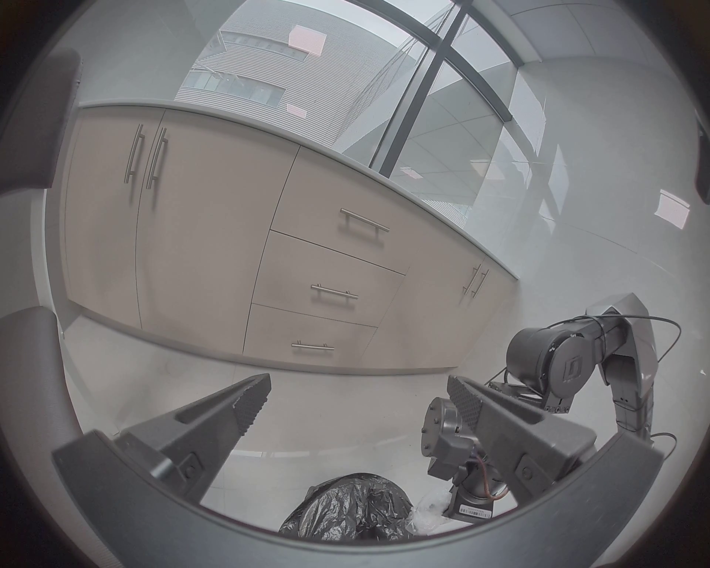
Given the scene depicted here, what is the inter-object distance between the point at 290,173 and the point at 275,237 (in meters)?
0.168

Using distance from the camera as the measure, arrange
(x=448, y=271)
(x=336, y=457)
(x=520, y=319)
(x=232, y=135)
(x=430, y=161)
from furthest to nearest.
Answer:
(x=430, y=161)
(x=520, y=319)
(x=448, y=271)
(x=336, y=457)
(x=232, y=135)

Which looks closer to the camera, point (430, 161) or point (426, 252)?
point (426, 252)

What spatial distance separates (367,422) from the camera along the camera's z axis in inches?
26.19

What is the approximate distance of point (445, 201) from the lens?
1229mm

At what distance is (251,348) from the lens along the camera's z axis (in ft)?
1.934

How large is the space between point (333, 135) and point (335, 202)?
28.49 inches

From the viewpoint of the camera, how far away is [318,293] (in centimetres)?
58.1

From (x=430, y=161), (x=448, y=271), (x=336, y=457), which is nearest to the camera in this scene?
(x=336, y=457)

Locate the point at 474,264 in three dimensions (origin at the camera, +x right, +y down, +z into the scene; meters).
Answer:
(0.522, -0.085, 0.747)

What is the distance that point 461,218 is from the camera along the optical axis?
1.343m

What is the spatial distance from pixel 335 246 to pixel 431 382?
1033 millimetres

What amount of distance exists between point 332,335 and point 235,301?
34.1cm

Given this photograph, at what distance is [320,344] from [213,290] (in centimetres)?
39.7

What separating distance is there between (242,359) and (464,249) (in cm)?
98.3

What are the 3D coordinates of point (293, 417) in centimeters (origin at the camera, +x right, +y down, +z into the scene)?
(-21.4, 46.7, 57.0)

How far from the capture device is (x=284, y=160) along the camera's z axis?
0.396 m

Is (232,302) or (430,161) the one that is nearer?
(232,302)

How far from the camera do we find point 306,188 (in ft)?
1.449

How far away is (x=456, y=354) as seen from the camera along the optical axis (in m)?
1.034

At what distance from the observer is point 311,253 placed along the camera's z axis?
0.520m

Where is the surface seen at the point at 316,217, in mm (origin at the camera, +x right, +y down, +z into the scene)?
(-100, -174, 482)

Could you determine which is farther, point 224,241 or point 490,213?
point 490,213
